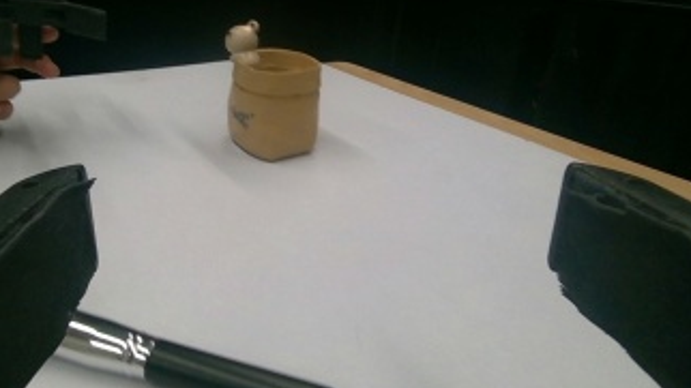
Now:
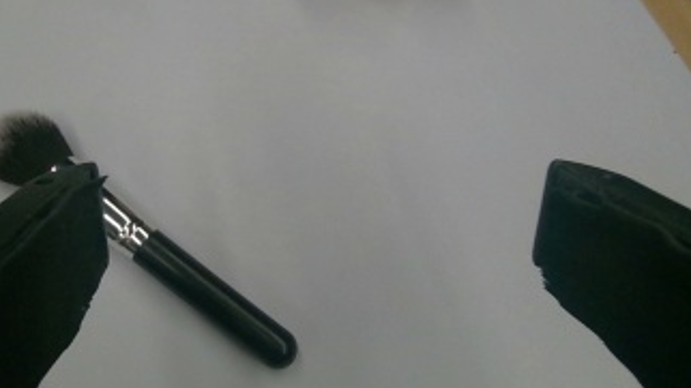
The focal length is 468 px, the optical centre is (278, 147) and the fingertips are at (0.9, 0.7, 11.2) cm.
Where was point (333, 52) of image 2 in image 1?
[276, 201]
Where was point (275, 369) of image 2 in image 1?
out of view
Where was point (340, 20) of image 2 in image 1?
[272, 183]
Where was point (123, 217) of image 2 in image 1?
[124, 333]
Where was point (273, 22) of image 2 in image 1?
[219, 196]
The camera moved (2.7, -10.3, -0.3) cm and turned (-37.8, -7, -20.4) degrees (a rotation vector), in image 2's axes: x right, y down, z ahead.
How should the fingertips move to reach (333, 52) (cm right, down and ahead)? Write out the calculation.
Same point in image 1: (276, 201)
Lens distortion: small
Corrected for the turn = (276, 201) rotated by (37.8, 7, 20.4) degrees = (380, -123)
Shift in y = -123 - 52 = -175 px
Pixels from centre = -123 - 147 = -270 px
Depth = (focal length * move down - pixels from centre * move ahead) / shift = (468 * (-10.3) - (-270) * (-0.3)) / (-175) = (-4820.4 - 81) / (-175) = -4901.4 / (-175) = 28.0 cm
Right of the camera = (x - centre x) * depth / focal length = (333 - 278) * 28.0 / 468 = 3.3 cm
Down from the camera = (y - centre y) * depth / focal length = (52 - 147) * 28.0 / 468 = -5.7 cm
From the fingertips = (right, down, depth) - fingertips = (3.3, -5.7, 28.0) - (0.9, 0.7, 11.2) = (2.4, -6.4, 16.8) cm
Would the fingertips close on that exact spot? no
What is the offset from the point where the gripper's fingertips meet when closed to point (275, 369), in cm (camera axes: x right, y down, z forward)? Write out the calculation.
Same point in image 1: out of view, so can't triangulate
Estimated depth ≈ 20.1 cm
Right of the camera = (x - centre x) * depth / focal length = (275 - 278) * 20.1 / 468 = -0.1 cm
Down from the camera = (y - centre y) * depth / focal length = (369 - 147) * 20.1 / 468 = 9.5 cm
From the fingertips = (right, down, depth) - fingertips = (-0.1, 9.5, 20.1) - (0.9, 0.7, 11.2) = (-1.0, 8.8, 8.9) cm
Would the fingertips close on that exact spot? no
